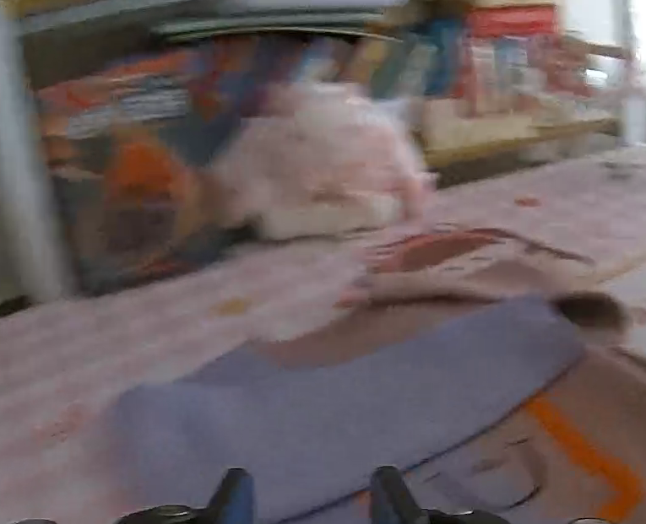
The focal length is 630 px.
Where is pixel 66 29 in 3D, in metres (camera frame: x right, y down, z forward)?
(-0.343, -0.323, 0.767)

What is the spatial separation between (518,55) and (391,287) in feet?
1.919

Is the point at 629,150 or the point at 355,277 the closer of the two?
the point at 355,277

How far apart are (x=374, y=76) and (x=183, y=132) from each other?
332 mm

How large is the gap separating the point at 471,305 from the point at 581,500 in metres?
0.208

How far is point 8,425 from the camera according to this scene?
17.57 inches

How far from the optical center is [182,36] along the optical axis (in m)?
0.700

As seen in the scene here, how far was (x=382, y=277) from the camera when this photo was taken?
59.4cm

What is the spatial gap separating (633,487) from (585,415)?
0.067m

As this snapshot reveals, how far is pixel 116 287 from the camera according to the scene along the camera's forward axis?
65.2 centimetres

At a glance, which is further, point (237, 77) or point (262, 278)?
point (237, 77)

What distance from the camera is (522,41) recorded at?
940 mm

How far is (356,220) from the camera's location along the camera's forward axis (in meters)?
0.716

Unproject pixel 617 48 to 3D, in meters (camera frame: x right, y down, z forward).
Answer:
(0.500, -0.376, 0.954)

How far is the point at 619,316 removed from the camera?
1.530 feet

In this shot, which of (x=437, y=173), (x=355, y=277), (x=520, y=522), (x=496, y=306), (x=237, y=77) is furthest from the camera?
(x=437, y=173)

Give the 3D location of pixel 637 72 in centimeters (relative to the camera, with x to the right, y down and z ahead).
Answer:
(54.7, -34.3, 97.3)

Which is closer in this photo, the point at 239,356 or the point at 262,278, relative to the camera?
the point at 239,356

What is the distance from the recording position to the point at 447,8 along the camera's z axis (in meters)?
0.946

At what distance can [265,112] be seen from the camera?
2.339 feet

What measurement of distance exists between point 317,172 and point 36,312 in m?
0.346

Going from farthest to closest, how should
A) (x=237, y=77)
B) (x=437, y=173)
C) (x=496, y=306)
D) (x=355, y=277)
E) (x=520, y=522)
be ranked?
(x=437, y=173)
(x=237, y=77)
(x=355, y=277)
(x=496, y=306)
(x=520, y=522)

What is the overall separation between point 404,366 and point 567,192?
468 millimetres
